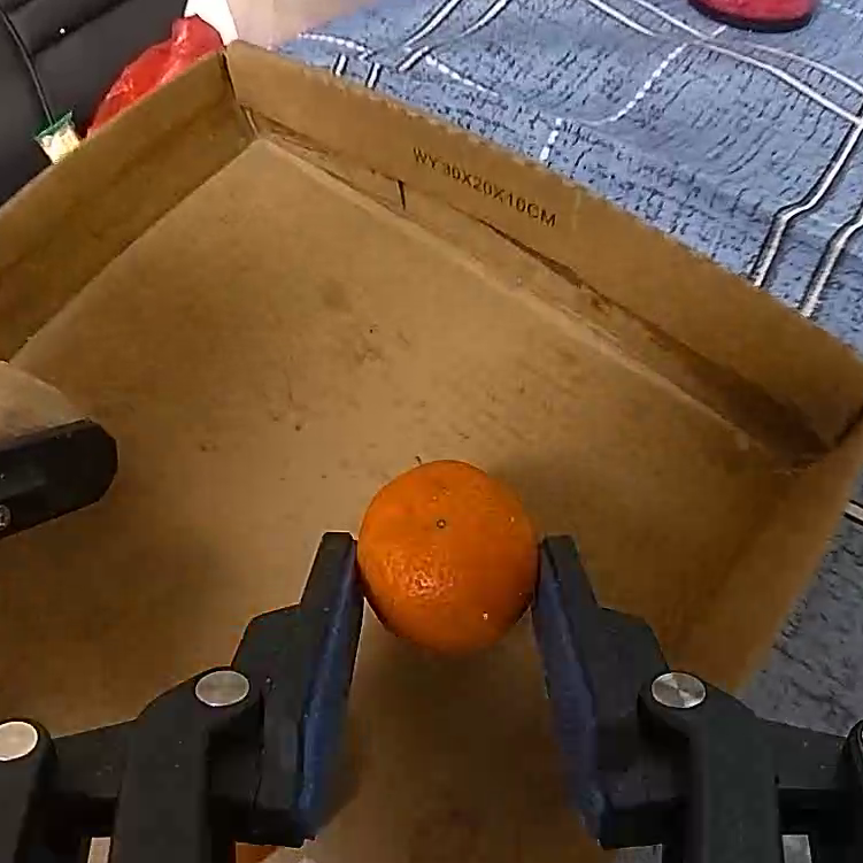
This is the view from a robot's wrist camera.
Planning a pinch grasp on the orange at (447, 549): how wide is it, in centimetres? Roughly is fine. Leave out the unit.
3
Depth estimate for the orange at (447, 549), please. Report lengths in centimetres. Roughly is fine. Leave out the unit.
11
